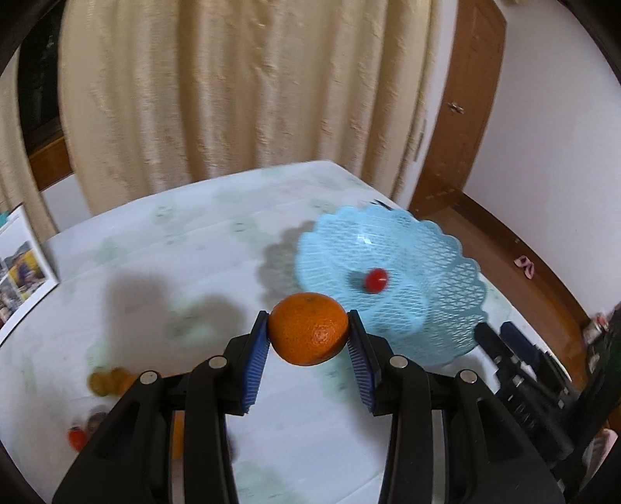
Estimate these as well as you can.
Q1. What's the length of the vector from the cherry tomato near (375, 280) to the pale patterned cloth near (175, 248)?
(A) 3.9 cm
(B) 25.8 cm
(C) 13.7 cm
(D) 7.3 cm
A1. B

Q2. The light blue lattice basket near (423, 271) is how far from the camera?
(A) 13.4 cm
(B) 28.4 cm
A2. B

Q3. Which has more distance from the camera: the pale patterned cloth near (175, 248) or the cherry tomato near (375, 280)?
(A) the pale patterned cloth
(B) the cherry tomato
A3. A

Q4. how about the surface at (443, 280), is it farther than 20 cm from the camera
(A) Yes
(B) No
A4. A

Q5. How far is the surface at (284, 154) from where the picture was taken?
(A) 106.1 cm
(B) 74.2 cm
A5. B

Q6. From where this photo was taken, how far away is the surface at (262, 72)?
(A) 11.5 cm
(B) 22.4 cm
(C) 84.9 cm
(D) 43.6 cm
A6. D

